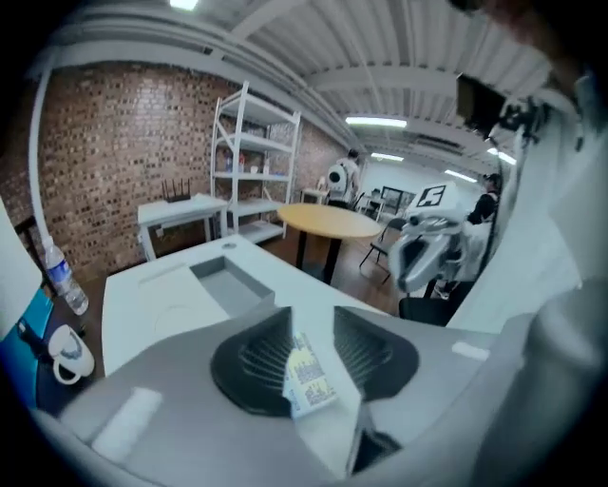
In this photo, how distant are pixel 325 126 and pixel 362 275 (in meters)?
4.22

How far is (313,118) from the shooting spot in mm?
2997

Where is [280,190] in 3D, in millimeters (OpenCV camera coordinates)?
(-570, -1178, 3119)

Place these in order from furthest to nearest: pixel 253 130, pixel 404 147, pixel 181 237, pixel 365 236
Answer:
1. pixel 404 147
2. pixel 253 130
3. pixel 181 237
4. pixel 365 236

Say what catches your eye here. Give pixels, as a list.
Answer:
- pack (311, 378)

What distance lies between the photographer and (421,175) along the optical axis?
4875mm

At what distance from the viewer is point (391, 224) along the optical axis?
1.82 metres

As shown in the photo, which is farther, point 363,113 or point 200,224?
point 363,113

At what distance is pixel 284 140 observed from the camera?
2696 millimetres

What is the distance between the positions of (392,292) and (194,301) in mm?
2132

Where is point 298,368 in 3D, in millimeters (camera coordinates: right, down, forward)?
(-14, 243, 224)

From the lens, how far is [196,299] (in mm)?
236

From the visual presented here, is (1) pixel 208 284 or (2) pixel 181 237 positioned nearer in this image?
(1) pixel 208 284

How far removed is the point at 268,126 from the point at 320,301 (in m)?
3.05

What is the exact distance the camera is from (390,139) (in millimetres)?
4173

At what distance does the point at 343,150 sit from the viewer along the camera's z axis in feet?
17.21

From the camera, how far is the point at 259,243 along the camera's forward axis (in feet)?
7.62

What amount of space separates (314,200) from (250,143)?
2817 millimetres
